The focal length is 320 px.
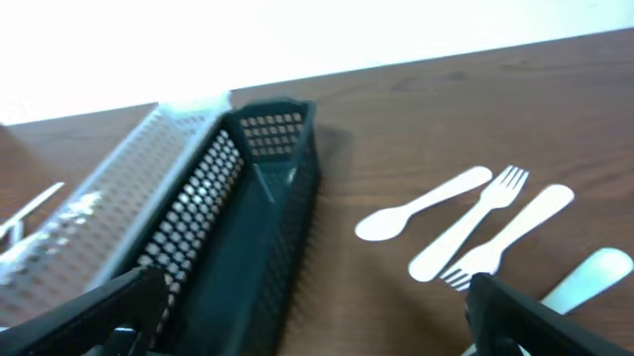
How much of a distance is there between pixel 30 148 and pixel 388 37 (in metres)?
0.803

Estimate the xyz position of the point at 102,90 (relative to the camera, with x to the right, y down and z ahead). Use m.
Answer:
(-0.480, -0.196, 0.723)

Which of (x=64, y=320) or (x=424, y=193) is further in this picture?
(x=424, y=193)

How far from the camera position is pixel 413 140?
41.4 centimetres

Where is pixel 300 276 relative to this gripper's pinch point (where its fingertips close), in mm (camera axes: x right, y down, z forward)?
(-13, 61, 212)

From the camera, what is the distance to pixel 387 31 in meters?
0.550

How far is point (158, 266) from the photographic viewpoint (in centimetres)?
29.0

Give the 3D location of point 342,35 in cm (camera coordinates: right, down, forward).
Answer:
(5.0, -25.0, 56.5)

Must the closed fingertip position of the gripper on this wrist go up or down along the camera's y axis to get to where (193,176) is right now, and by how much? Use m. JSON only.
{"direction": "up", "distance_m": 0.035}

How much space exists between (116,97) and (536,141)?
0.808 m

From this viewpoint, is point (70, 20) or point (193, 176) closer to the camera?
point (193, 176)

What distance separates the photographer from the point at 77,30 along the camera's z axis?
631mm

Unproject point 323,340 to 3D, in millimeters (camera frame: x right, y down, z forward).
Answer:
(8, 132, 258)

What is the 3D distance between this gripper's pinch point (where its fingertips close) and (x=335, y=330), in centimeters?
19.1

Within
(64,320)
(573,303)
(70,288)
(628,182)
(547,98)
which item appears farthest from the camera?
(547,98)

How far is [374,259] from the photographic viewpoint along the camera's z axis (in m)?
0.301

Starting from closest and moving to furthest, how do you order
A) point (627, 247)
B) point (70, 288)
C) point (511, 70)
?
point (627, 247) → point (70, 288) → point (511, 70)

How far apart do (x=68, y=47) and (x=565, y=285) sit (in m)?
0.888

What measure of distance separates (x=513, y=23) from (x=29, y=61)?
3.176 ft

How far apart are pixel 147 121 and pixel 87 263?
0.653 feet

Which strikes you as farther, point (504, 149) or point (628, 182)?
point (504, 149)

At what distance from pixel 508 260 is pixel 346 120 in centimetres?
29.4

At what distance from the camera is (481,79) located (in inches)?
19.02

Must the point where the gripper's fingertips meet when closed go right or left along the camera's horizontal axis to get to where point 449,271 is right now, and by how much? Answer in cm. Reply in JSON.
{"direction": "right", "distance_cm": 11.6}

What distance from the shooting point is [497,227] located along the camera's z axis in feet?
0.961

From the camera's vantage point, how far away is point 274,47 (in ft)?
1.957

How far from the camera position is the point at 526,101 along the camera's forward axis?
0.419 meters
